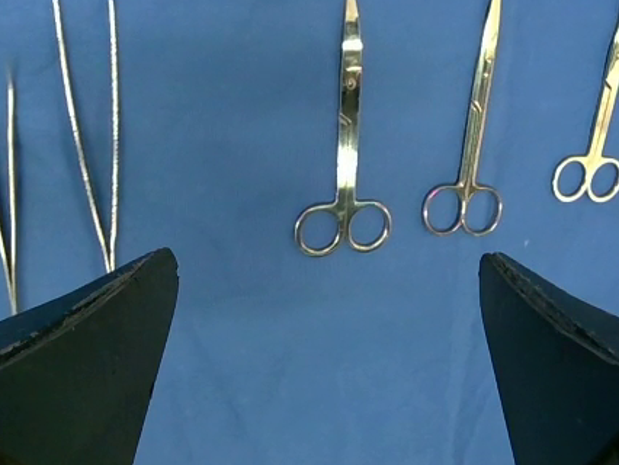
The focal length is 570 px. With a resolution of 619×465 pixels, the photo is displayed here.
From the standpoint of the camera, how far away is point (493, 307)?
0.136m

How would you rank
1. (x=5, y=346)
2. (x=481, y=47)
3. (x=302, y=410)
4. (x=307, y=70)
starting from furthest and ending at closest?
1. (x=302, y=410)
2. (x=481, y=47)
3. (x=307, y=70)
4. (x=5, y=346)

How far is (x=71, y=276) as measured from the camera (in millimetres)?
265

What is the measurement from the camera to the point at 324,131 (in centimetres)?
27.8

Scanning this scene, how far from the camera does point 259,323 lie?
302mm

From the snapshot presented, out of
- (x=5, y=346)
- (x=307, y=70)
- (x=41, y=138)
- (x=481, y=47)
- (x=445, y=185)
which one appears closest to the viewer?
(x=5, y=346)

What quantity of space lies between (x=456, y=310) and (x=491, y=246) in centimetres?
4.3

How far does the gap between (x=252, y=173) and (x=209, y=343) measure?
9.0 centimetres

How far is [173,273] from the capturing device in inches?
5.95

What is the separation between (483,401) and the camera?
0.368 m

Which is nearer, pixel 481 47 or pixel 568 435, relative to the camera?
pixel 568 435

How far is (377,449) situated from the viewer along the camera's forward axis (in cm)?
35.4

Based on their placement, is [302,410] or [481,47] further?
[302,410]

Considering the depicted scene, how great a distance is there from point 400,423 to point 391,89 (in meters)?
0.202

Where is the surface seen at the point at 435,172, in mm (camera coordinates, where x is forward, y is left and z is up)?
(304, -68, 33)

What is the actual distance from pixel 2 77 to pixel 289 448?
0.239 m

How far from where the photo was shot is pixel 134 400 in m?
0.125

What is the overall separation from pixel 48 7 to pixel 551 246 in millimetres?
295

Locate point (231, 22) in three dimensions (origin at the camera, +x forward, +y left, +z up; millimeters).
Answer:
(248, 34, 92)

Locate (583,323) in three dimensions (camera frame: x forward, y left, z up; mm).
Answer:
(92, -45, -15)

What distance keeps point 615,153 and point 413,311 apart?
6.27 inches

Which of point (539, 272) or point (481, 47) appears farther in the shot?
point (539, 272)

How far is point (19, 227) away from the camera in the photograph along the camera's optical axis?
25.2cm
